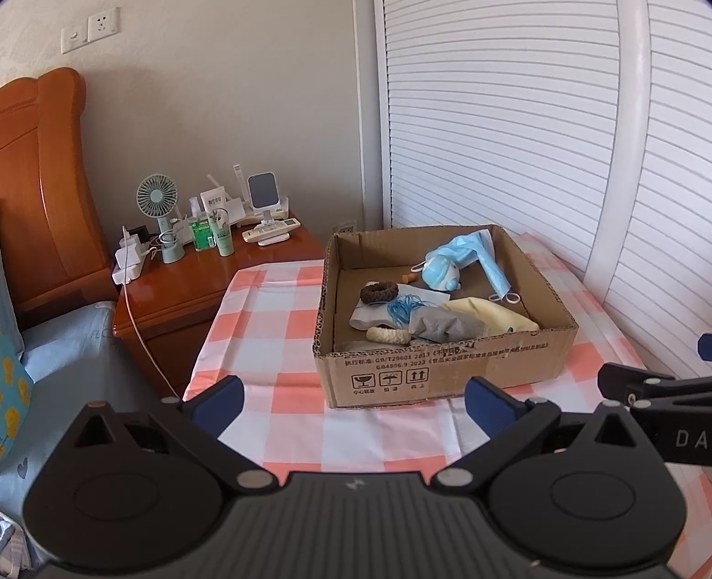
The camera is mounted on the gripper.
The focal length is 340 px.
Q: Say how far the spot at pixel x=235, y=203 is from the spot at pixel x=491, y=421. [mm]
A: Roughly 891 millimeters in a straight line.
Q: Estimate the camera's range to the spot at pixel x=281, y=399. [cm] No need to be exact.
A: Maybe 34 centimeters.
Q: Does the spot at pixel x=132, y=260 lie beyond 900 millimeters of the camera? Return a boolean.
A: false
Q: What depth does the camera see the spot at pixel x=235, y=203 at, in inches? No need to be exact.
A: About 34 inches.
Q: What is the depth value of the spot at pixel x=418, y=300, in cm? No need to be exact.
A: Around 41 centimeters.
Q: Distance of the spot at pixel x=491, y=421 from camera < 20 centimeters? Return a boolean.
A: true
